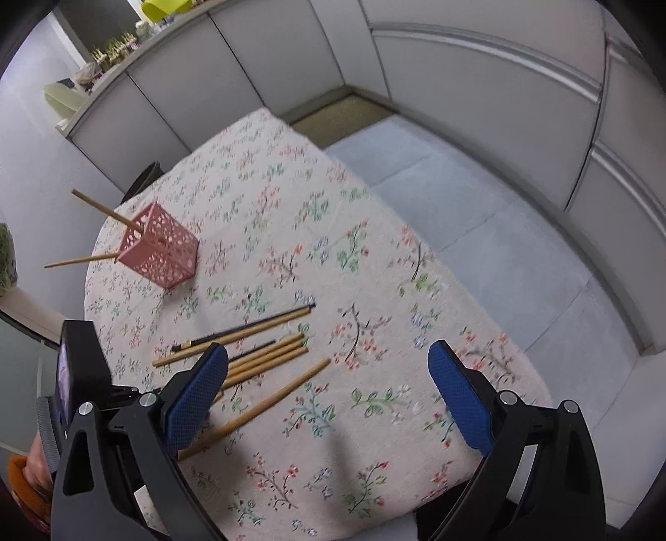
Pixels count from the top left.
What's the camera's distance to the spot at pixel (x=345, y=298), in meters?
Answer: 0.223 meters.
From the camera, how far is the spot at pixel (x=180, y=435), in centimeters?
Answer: 6.2 centimeters.
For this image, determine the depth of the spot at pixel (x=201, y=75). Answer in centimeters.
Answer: 71.0 centimeters.
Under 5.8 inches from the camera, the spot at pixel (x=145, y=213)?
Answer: No.
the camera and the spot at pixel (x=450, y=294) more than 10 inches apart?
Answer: No.
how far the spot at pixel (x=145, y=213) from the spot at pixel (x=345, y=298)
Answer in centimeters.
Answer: 29.8 centimeters.
